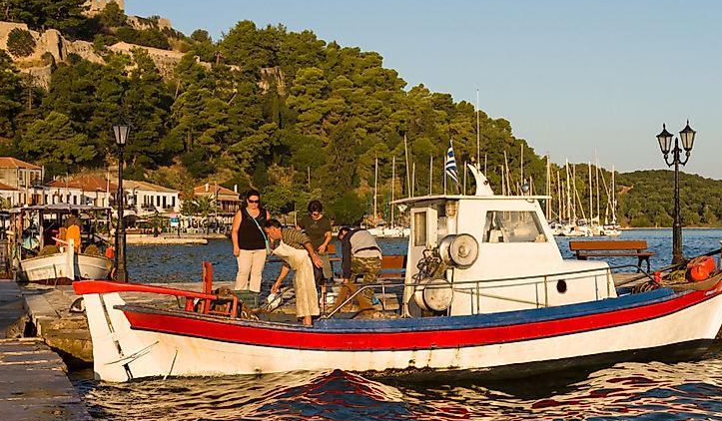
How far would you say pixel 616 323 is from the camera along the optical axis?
45.6 feet

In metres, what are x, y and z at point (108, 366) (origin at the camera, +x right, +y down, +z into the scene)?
(-3.46, 2.14, 12.76)

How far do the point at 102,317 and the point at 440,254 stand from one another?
485cm

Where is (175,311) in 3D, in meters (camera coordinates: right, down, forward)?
(-2.50, 1.37, 12.52)

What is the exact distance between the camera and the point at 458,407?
12.5 m

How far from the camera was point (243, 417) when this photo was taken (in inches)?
455

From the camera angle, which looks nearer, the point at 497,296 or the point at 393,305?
the point at 497,296

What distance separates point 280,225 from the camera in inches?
562

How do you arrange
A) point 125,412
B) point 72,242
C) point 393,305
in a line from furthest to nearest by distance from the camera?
point 72,242, point 393,305, point 125,412

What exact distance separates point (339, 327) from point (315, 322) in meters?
0.34

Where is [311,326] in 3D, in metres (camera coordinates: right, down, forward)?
(-0.69, 1.62, 12.86)

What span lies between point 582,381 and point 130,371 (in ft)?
21.6

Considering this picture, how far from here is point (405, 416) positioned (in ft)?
39.0

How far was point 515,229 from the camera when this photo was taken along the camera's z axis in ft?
47.1

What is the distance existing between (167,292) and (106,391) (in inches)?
65.4

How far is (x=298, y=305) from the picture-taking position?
43.2 ft

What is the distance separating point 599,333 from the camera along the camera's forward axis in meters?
13.8

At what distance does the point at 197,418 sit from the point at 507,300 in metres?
5.09

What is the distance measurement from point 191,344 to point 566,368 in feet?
18.3

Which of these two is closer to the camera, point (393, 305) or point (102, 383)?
point (102, 383)

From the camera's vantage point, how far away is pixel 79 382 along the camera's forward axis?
13.9m

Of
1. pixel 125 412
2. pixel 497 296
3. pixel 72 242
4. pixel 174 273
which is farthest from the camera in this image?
pixel 174 273
